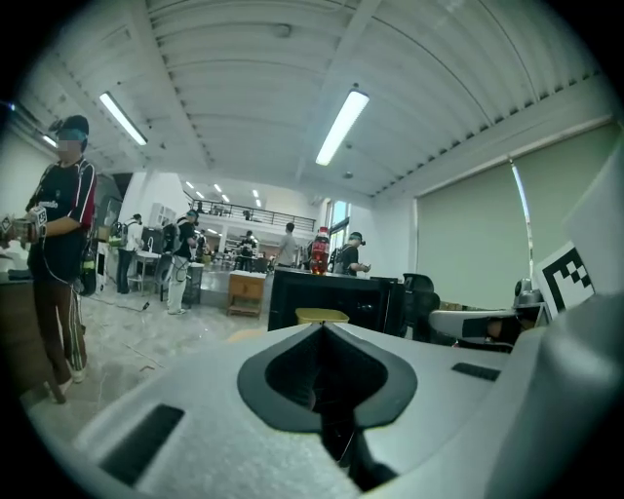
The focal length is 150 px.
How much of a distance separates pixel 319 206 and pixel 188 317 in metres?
4.429

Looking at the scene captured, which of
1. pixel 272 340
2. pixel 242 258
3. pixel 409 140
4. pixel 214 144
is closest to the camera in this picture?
pixel 272 340

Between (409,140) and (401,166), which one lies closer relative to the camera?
(409,140)

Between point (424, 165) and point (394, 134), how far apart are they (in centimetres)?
88.9

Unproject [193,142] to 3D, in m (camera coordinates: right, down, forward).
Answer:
(-2.007, -1.760, 1.693)

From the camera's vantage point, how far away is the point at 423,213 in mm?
2249

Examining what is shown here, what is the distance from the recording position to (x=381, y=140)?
1.704 meters

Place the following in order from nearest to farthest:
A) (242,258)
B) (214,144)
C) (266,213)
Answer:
(214,144), (242,258), (266,213)

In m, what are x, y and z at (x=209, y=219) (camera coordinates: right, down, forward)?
(-3.325, -0.921, 3.998)

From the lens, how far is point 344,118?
3.860 ft

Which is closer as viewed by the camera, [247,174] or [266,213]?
[247,174]

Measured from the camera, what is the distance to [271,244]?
457.5cm

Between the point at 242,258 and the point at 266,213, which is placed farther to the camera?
the point at 266,213

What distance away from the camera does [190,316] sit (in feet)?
5.711

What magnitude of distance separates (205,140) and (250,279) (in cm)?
252.8

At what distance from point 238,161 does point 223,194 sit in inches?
79.29

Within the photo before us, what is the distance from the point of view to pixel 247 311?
2342 mm

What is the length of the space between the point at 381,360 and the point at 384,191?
3539mm

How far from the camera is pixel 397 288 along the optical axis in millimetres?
425

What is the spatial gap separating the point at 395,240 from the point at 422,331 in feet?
6.761

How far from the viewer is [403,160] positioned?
1978 millimetres

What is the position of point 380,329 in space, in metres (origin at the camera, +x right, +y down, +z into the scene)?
(0.220, 0.272, 0.433)

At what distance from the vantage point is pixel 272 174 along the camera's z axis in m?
2.763
